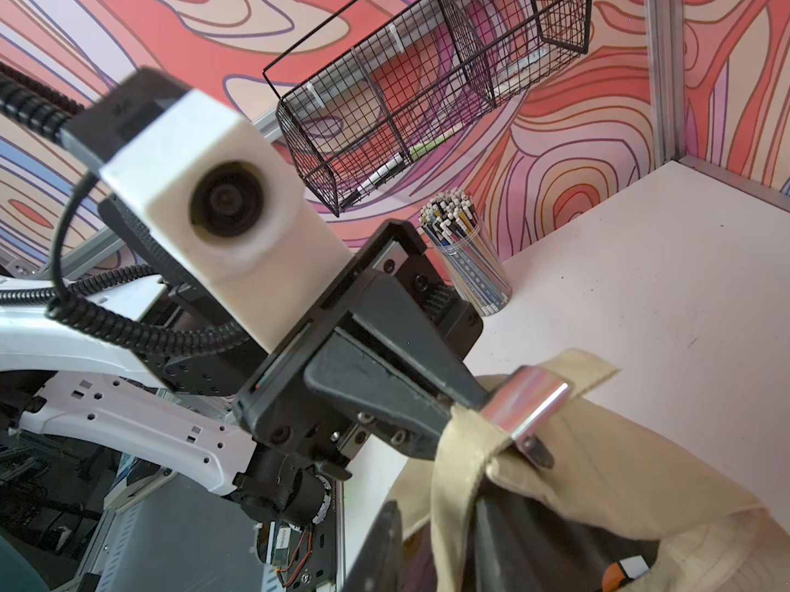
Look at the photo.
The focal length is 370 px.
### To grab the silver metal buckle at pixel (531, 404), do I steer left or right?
right

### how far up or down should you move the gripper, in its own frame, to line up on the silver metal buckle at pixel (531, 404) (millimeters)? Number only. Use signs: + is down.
-22

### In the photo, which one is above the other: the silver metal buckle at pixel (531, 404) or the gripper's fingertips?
the silver metal buckle at pixel (531, 404)

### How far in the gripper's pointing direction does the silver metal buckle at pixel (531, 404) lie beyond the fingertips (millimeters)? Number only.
16

